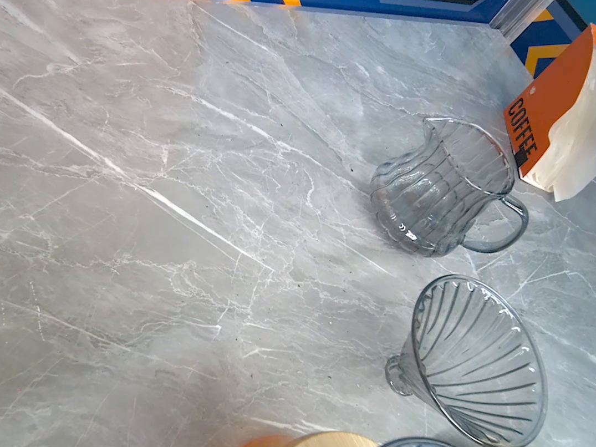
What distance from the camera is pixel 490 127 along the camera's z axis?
591mm

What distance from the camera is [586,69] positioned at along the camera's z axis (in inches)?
20.09

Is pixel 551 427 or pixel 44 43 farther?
pixel 551 427

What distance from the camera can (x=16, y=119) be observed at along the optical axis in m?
0.285

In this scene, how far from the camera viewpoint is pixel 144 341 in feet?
0.822

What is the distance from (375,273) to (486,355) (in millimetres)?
112

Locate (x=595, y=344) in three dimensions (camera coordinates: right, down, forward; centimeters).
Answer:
(33.4, 13.1, 46.5)

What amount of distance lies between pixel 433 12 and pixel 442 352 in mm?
596

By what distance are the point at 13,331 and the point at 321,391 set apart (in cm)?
22.5

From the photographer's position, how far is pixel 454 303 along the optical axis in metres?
0.301

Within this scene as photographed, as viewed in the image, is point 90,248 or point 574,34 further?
point 574,34

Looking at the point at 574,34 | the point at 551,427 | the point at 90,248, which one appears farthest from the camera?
the point at 574,34

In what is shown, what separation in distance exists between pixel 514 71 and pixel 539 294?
407 millimetres

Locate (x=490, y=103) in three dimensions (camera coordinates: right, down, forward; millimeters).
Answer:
(283, -165, 626)

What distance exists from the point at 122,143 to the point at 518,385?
36.0 cm

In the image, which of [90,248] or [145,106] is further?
[145,106]

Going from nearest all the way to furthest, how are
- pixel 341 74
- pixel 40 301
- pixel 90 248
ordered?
pixel 40 301, pixel 90 248, pixel 341 74

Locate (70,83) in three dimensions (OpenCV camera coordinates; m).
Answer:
(-0.205, -0.117, 0.322)

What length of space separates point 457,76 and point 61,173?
0.568 m

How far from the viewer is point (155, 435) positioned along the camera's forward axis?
227mm

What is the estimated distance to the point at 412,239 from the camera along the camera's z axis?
38.0cm

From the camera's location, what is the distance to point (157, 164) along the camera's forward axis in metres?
0.322

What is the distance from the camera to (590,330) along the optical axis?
47.2 centimetres
